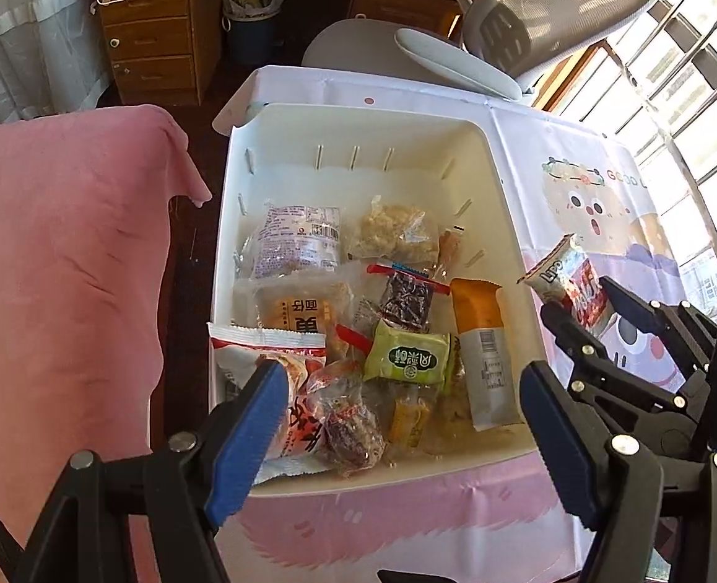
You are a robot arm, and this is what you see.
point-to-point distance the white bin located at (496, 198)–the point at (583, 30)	44.9cm.
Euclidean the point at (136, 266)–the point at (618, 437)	61.8cm.
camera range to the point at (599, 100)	72.9cm.
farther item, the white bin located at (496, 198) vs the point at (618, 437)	The white bin located at (496, 198).
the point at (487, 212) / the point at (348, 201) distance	14.3cm.
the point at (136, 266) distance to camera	52.7cm.
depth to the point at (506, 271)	31.9cm.
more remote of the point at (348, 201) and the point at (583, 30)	The point at (583, 30).
